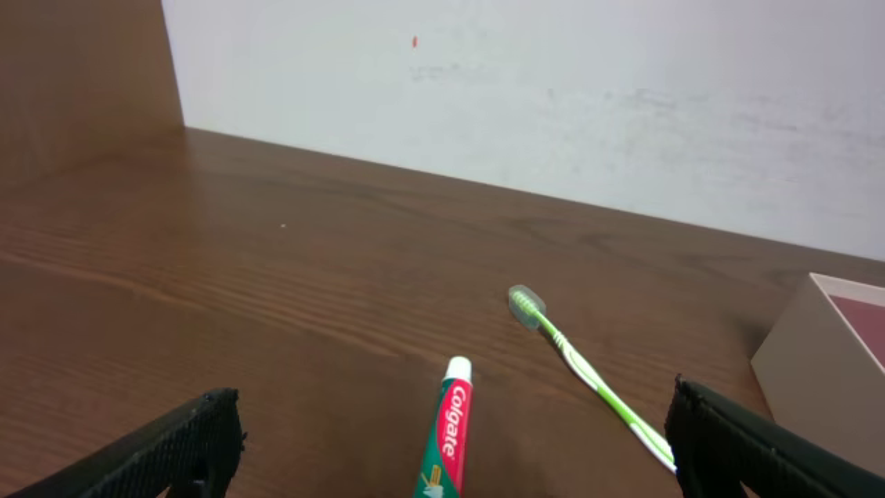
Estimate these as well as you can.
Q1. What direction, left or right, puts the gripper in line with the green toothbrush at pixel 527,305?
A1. right

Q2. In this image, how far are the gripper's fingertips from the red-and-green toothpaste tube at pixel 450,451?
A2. 0.17 m

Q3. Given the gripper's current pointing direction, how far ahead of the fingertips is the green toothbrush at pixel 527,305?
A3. 0.24 m

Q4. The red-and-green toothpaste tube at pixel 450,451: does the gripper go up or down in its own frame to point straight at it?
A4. down

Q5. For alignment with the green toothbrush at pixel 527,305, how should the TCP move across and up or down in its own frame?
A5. right 0.07 m and down 0.13 m

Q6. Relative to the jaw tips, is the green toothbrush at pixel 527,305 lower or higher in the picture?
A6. higher

